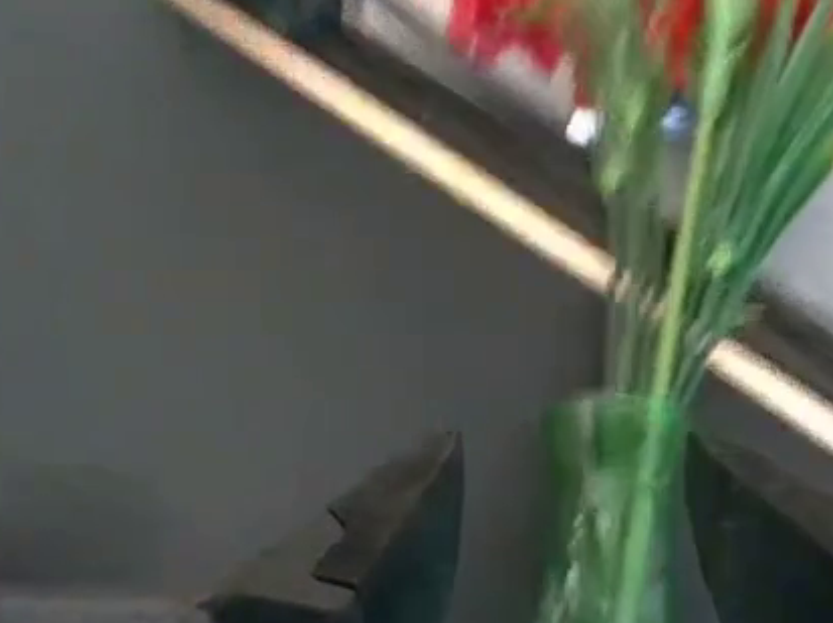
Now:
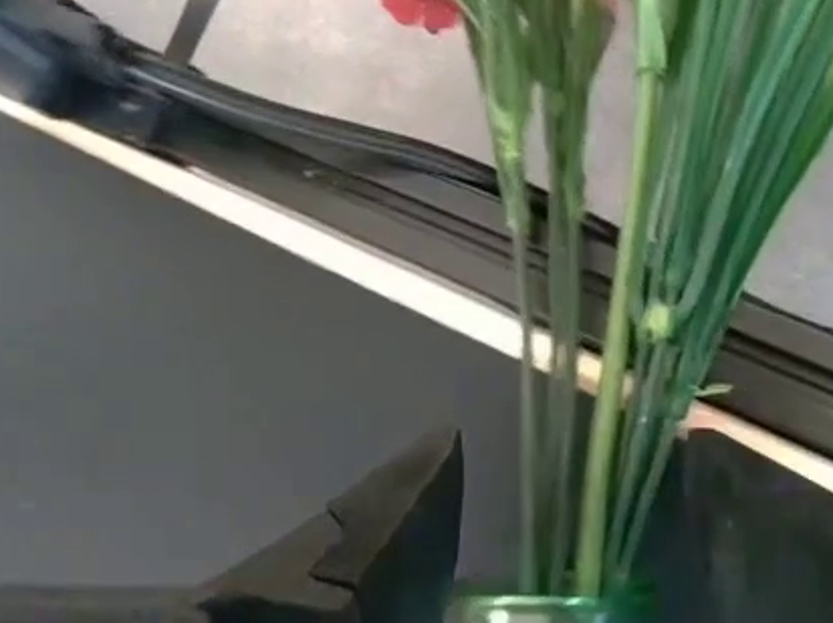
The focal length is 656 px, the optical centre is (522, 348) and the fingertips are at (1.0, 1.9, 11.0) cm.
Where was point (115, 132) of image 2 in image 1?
[284, 29]
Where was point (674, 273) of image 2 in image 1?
[735, 228]
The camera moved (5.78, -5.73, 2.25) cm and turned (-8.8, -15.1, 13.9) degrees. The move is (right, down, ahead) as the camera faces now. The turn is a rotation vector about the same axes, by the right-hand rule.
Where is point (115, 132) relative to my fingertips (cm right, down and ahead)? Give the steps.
In image 1: (284, 29)
Lens distortion: small
Corrected for the turn = (284, 29) rotated by (8.8, 15.1, -13.9) degrees = (373, -27)
Parallax in x = 373 - 115 = 258 px
Pixels from centre = 373 - 522 = -149 px
Depth = (focal length * move right - pixels from centre * move ahead) / parallax = (656 * 5.78 - (-149) * 2.25) / 258 = (3791.68 - (-335.25)) / 258 = 4126.93 / 258 = 16.0 cm
Right of the camera = (x - centre x) * depth / focal length = (115 - 522) * 16.0 / 656 = -9.9 cm
Down from the camera = (y - centre y) * depth / focal length = (132 - 348) * 16.0 / 656 = -5.3 cm
From the fingertips = (right, down, depth) - fingertips = (-9.9, -5.3, 16.0) - (1.0, 1.9, 11.0) = (-10.9, -7.2, 5.0) cm
Between the fingers? no
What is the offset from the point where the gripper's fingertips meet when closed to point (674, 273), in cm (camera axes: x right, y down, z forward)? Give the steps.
In image 1: (735, 228)
Lens distortion: small
Corrected for the turn = (735, 228) rotated by (8.8, 15.1, -13.9) degrees = (908, 16)
Parallax in y = 16 - 273 = -257 px
Pixels from centre = 16 - 348 = -332 px
Depth = (focal length * move down - pixels from centre * move ahead) / parallax = (656 * (-5.73) - (-332) * 2.25) / (-257) = (-3758.88 - (-747)) / (-257) = -3011.88 / (-257) = 11.7 cm
Right of the camera = (x - centre x) * depth / focal length = (674 - 522) * 11.7 / 656 = 2.7 cm
Down from the camera = (y - centre y) * depth / focal length = (273 - 348) * 11.7 / 656 = -1.3 cm
From the fingertips = (right, down, depth) - fingertips = (2.7, -1.3, 11.7) - (1.0, 1.9, 11.0) = (1.7, -3.2, 0.7) cm
Between the fingers? no
